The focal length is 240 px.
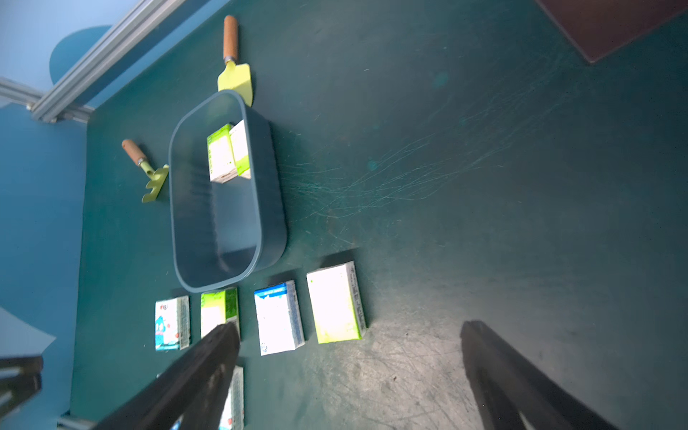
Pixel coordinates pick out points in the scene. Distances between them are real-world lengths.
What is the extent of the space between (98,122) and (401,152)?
83.5cm

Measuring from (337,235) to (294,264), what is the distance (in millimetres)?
76

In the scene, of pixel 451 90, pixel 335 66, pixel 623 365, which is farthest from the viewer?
pixel 335 66

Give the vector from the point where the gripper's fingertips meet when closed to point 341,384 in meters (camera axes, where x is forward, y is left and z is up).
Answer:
(0.187, 0.004, -0.147)

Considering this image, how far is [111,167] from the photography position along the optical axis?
59.1 centimetres

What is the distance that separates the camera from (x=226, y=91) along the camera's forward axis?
1.089 ft

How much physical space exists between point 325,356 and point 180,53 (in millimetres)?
619

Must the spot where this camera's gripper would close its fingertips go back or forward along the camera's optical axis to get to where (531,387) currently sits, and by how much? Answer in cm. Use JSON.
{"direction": "back", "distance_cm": 3.2}

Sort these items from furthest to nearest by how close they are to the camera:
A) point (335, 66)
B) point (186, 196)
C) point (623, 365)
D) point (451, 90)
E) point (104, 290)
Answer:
point (104, 290), point (186, 196), point (335, 66), point (451, 90), point (623, 365)

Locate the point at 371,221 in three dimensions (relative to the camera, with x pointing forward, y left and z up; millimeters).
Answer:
(289, -34, -20)

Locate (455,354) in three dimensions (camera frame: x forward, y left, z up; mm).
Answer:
(237, -109, -138)

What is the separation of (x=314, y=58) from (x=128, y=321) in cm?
58.3

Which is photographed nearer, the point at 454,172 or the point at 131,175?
the point at 454,172

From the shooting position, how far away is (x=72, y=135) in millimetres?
651

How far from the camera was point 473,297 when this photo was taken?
235 millimetres

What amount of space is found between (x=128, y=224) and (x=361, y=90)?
0.565 m

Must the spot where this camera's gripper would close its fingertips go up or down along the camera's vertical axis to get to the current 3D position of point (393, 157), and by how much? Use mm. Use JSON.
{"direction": "up", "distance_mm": 102}

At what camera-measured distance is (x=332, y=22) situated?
1.149 feet

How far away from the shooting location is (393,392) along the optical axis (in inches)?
10.10

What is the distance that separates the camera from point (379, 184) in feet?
0.955

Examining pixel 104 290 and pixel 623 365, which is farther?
pixel 104 290

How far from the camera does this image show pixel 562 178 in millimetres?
217

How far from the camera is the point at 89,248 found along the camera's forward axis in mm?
589

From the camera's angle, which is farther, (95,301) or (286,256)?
(95,301)

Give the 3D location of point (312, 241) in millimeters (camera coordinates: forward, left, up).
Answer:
(322, 42, -47)

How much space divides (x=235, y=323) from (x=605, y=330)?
405 millimetres

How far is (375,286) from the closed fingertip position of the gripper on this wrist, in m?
0.191
